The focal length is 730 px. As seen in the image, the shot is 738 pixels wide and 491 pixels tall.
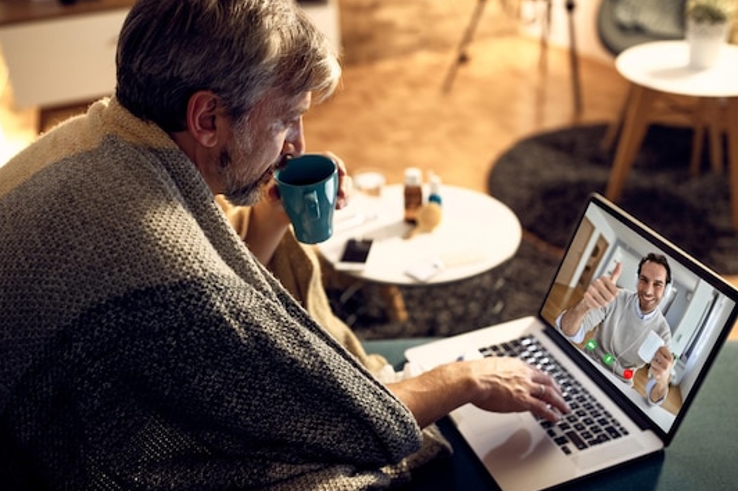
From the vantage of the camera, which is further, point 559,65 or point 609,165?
point 559,65

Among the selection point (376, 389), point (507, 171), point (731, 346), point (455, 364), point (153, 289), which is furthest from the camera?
point (507, 171)

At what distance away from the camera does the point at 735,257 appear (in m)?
2.44

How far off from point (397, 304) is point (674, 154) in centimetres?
167

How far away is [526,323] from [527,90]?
2.91 meters

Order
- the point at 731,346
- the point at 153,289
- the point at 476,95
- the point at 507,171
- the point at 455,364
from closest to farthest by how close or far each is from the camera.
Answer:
the point at 153,289, the point at 455,364, the point at 731,346, the point at 507,171, the point at 476,95

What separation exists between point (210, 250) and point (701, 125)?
8.75 ft

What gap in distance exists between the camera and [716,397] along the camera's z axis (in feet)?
4.03

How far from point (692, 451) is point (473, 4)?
13.2 feet

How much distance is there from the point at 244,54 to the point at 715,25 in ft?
6.87

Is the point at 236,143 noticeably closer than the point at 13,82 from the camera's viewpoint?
Yes

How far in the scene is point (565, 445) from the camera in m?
1.10

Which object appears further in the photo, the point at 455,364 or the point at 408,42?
the point at 408,42

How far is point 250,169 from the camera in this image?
38.1 inches

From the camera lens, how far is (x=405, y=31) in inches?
179

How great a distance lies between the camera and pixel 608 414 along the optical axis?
1.13 m

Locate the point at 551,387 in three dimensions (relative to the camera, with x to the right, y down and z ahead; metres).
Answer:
(0.27, 0.21, 1.06)

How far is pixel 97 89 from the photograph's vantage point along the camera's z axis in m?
3.70

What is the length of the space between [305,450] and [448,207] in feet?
4.03

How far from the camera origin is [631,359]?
3.57 ft

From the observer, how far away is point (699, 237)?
254 centimetres

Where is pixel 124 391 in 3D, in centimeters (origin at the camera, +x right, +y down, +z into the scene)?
(-26, 16, 78)

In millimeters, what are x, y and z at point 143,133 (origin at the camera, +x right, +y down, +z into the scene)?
(-264, -131, 861)
